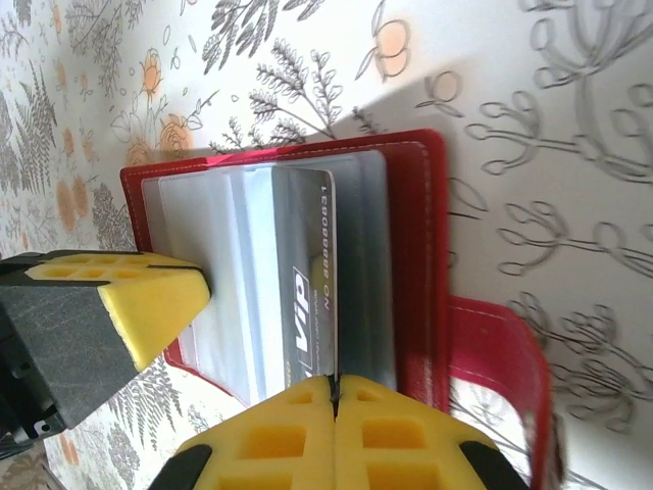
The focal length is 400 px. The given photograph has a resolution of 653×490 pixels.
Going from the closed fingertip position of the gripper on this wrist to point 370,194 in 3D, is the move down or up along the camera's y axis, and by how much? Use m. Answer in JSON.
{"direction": "up", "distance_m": 0.049}

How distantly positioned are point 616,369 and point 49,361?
0.550 ft

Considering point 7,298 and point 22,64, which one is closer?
point 7,298

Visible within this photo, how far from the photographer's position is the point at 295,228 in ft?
0.373

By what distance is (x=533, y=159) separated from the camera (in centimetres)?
8.3

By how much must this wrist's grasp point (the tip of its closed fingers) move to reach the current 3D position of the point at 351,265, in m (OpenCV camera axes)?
(0.005, -0.030, 0.017)

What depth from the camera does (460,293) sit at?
99 mm

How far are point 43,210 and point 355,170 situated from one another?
37.1cm

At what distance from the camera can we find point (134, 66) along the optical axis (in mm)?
196

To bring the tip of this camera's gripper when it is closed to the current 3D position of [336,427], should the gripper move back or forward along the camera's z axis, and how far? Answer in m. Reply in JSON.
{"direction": "back", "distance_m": 0.025}

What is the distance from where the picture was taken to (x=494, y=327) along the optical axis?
0.094m

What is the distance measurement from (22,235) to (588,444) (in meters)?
0.531

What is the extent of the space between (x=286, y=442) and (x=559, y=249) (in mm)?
67

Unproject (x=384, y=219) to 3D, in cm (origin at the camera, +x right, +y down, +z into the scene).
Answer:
(1.4, -0.6, 10.3)

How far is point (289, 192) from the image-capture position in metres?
0.115

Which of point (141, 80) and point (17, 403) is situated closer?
point (17, 403)

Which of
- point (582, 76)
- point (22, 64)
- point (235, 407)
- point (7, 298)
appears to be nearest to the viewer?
point (582, 76)

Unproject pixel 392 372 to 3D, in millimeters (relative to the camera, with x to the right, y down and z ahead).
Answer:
(17, 35, 109)

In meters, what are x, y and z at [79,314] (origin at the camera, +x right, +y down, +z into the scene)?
(-0.087, 0.024, 0.137)

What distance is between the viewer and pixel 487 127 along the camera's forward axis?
0.290 feet

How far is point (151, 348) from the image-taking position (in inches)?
5.79

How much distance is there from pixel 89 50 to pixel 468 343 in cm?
26.0

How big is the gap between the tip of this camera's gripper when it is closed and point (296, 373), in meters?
0.033

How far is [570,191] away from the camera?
0.261 ft

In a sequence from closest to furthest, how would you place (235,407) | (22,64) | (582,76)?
(582,76), (235,407), (22,64)

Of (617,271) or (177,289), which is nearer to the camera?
(617,271)
